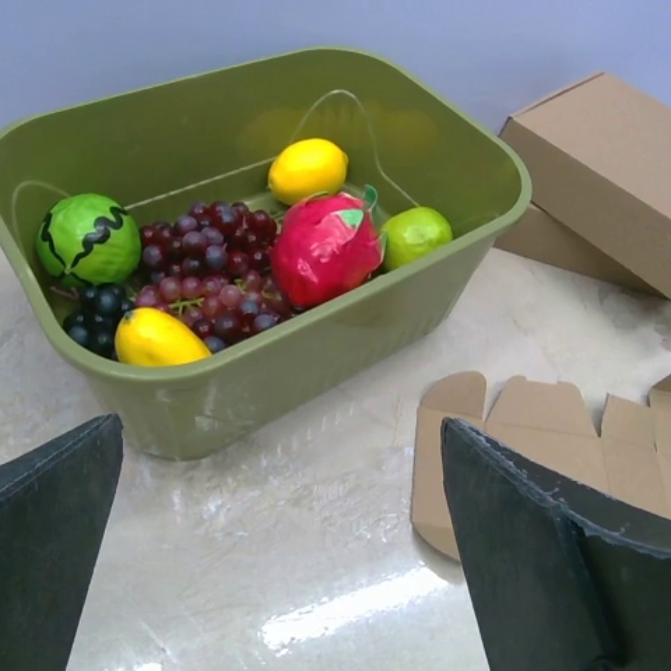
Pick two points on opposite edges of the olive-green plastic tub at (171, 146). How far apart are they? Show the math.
True size ≈ 29.1 cm
Edge pixels: (189, 78), (353, 374)
Size in the image = sqrt((353 - 189)^2 + (374 - 78)^2) = 338 px
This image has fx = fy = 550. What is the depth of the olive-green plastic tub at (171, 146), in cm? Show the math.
Depth = focal length * true size / size in the image = 550 * 29.1 / 338 = 47.4 cm
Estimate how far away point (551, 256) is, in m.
0.605
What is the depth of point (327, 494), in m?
0.433
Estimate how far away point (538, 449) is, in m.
0.473
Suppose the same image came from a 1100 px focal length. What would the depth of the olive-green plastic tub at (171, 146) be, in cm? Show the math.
Depth = focal length * true size / size in the image = 1100 * 29.1 / 338 = 94.7 cm
